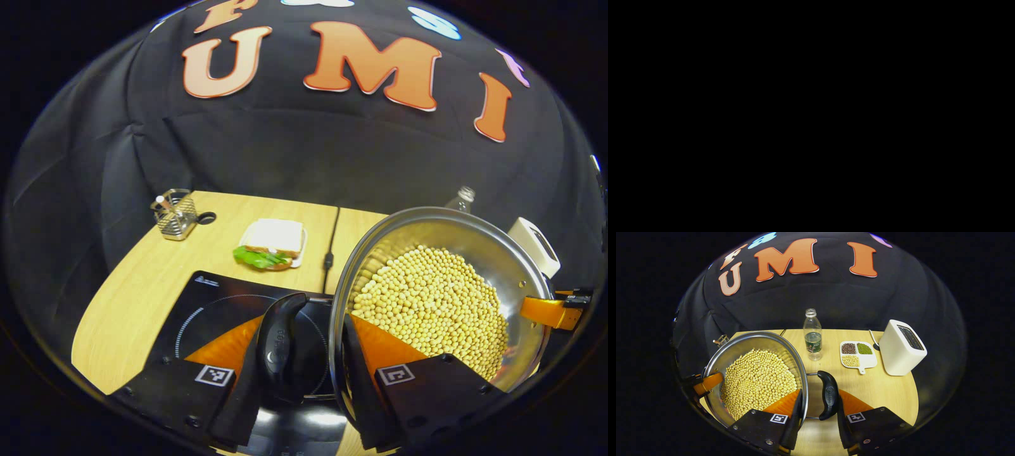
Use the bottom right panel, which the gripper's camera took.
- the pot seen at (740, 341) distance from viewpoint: 8in.
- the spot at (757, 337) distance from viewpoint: 8in.
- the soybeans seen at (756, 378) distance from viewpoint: 7in.
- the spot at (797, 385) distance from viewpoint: 7in.
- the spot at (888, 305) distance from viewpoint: 17in.
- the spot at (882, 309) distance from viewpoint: 18in.
